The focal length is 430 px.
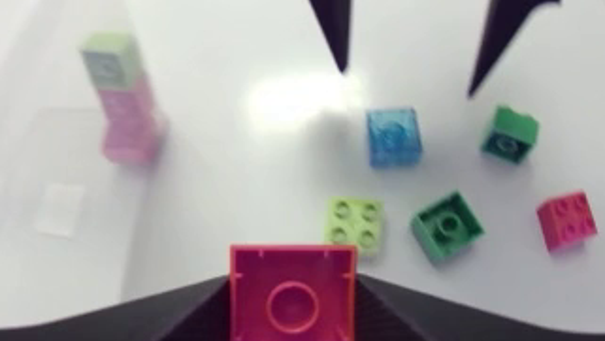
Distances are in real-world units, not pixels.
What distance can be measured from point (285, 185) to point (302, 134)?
0.039 metres

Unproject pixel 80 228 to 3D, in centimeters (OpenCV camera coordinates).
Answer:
(-15.8, 4.2, 27.4)

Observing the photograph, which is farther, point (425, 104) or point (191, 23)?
point (191, 23)

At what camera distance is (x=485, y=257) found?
0.246 meters

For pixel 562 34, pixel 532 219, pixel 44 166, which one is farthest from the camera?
pixel 562 34

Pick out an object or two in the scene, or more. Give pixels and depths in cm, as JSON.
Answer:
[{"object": "red brick", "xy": [293, 304], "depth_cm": 10.3}]

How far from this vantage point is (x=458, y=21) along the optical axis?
32.6 centimetres

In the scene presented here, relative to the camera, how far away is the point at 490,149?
0.891 feet

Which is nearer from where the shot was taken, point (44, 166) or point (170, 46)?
point (44, 166)

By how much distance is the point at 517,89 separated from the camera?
0.295 meters

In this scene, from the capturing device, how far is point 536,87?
0.295 m

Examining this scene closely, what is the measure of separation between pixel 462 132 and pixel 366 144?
0.069 m

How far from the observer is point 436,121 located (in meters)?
0.288

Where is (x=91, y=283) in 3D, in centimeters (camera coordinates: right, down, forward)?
(-14.2, 7.7, 25.7)

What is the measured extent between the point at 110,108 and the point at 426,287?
20.9cm

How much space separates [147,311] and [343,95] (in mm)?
253

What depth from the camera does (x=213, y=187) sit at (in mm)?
280

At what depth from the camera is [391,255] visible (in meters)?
0.252
